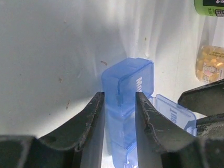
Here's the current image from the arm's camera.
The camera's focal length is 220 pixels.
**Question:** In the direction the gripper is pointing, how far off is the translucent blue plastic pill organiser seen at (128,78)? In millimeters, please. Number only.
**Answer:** 6

